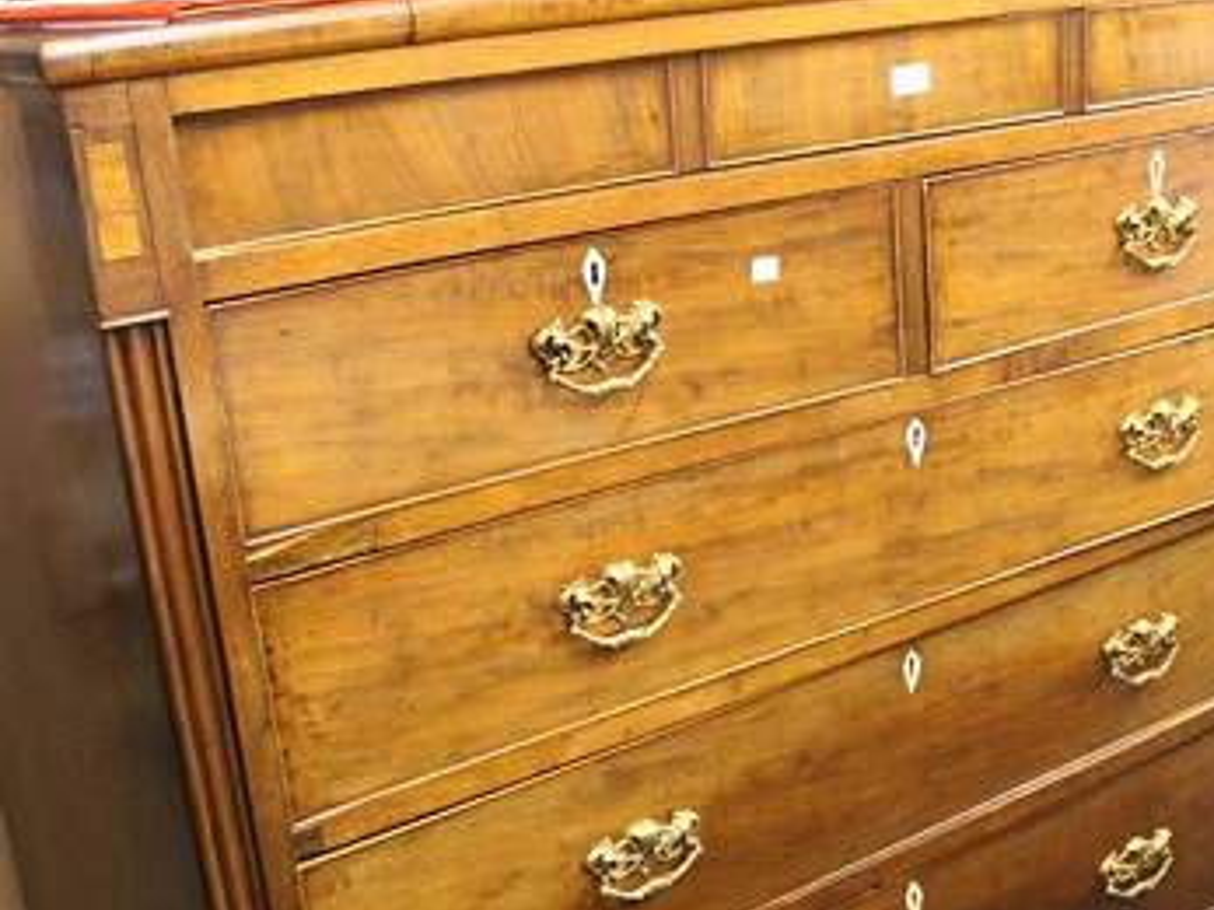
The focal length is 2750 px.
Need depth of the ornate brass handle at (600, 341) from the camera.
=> 2.06 metres
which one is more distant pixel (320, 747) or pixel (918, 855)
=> pixel (918, 855)
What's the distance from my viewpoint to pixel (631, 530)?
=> 2.13 metres
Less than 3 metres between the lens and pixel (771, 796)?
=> yes
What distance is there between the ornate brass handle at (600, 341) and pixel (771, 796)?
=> 0.45 metres
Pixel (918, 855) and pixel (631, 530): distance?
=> 0.48 metres
